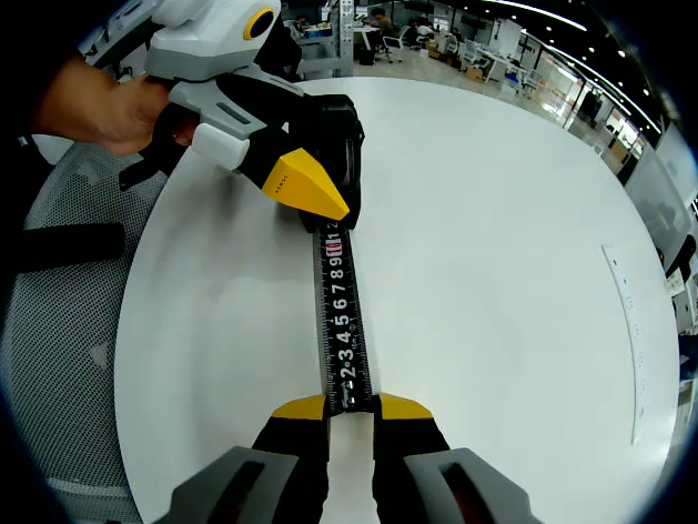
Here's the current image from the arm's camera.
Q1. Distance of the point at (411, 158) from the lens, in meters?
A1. It's about 0.231 m away.

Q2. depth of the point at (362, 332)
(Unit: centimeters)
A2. Close to 11.9 cm.

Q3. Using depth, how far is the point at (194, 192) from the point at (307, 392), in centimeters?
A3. The distance is about 23.9 cm.

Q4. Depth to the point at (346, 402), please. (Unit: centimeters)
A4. Maybe 9.8 cm.

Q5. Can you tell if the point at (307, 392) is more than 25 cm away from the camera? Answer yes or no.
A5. no

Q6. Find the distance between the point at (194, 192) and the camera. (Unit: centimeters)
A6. Its depth is about 21.9 cm.

